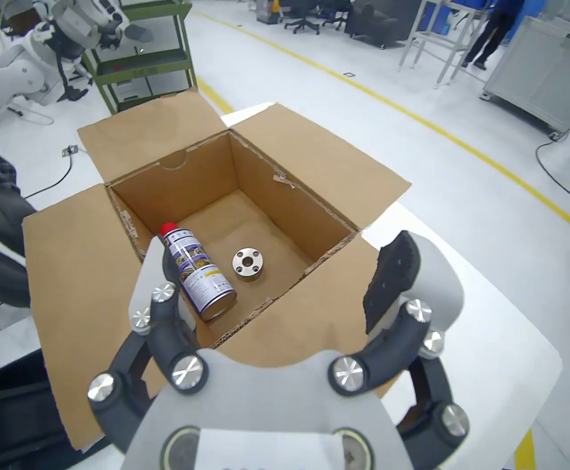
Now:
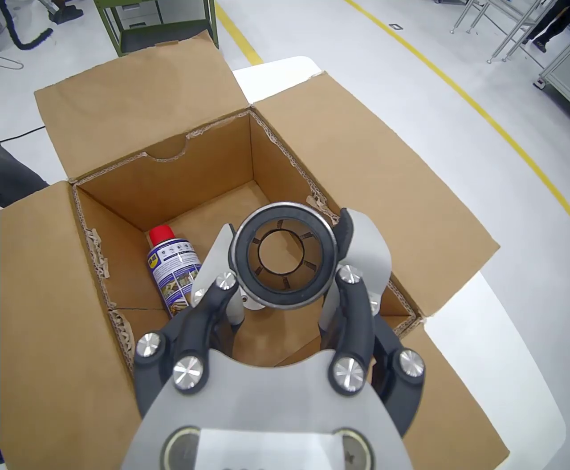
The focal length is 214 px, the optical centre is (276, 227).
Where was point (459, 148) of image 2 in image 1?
[422, 161]
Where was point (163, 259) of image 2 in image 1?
[173, 241]
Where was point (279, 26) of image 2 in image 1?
[252, 87]
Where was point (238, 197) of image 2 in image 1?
[227, 201]
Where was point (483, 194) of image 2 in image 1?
[453, 194]
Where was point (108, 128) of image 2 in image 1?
[132, 149]
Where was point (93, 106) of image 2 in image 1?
[121, 136]
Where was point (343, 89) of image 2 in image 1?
[291, 110]
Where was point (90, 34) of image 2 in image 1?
[89, 108]
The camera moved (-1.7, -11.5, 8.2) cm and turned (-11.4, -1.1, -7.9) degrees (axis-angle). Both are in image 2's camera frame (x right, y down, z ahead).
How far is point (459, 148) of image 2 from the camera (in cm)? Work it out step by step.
Match in image 1: (422, 161)
Lens distortion: too large to triangulate
Depth ≈ 138.5 cm
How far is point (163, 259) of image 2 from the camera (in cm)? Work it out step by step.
Match in image 1: (173, 241)
Lens distortion: small
Without the rotation = (173, 241) rotated by (11.4, 1.1, 7.9) degrees = (179, 184)
Disparity in y = 184 - 259 = -75 px
Pixels from centre = 184 - 227 = -43 px
Depth = (focal length × move down - pixels from centre × move ahead) / disparity = (214 × (-11.5) - (-43) × 8.2) / (-75) = (-2461 - (-352.6)) / (-75) = -2108.4 / (-75) = 28.1 cm
